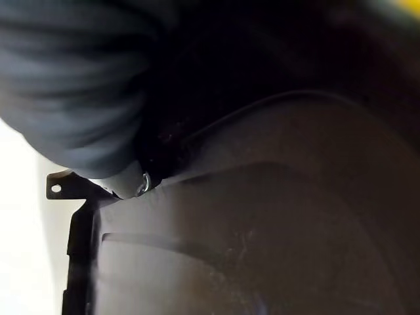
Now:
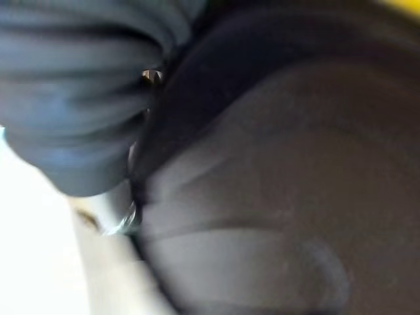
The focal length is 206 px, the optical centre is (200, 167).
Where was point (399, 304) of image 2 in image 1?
out of view
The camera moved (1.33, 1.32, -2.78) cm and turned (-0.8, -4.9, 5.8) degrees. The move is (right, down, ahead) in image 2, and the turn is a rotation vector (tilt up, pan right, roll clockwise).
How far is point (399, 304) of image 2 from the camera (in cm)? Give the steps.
Match in image 1: out of view, so can't triangulate
Estimated depth ≈ 8.6 cm
